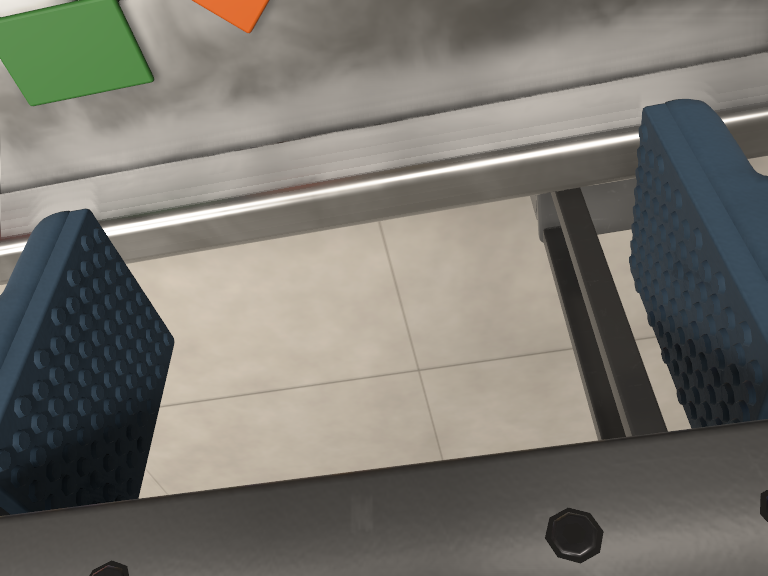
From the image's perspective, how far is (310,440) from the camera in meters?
2.06

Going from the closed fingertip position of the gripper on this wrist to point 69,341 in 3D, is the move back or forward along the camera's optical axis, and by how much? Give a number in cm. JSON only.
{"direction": "back", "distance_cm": 2.0}

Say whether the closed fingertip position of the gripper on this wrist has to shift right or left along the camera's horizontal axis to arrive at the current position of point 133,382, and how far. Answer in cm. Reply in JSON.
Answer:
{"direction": "left", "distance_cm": 4.4}

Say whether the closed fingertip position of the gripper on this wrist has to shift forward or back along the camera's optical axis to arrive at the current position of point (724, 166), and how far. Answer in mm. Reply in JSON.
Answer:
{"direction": "back", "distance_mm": 34}

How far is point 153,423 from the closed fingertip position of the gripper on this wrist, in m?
0.06

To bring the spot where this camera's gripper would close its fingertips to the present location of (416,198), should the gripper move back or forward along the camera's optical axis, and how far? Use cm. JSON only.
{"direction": "forward", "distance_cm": 32.4}

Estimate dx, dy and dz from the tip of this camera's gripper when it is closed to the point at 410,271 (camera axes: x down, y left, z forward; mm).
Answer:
(-28, -61, 1445)

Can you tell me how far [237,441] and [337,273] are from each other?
2.474ft

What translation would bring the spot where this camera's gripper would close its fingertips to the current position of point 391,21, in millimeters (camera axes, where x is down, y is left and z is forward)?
(-159, -6, 311)

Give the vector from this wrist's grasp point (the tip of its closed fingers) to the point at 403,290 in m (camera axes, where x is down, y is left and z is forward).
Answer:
(0.015, -0.047, 1.488)

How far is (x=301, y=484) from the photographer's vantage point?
0.07 metres

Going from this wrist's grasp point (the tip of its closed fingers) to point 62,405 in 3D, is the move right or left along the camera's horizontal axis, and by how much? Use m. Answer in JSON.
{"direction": "left", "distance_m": 0.047}

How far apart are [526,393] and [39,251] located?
1.88 metres

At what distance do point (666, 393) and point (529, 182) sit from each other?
167.6 cm

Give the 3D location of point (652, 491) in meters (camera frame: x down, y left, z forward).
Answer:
(0.018, -0.024, 0.061)

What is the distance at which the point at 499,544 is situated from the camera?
0.06m

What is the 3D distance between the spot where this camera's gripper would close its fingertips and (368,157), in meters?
0.34

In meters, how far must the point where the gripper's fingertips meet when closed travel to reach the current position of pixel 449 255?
1.42

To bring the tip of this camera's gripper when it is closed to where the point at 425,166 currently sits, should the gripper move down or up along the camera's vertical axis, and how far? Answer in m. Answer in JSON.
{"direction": "up", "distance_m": 0.068}

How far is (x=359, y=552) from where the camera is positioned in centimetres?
6.3
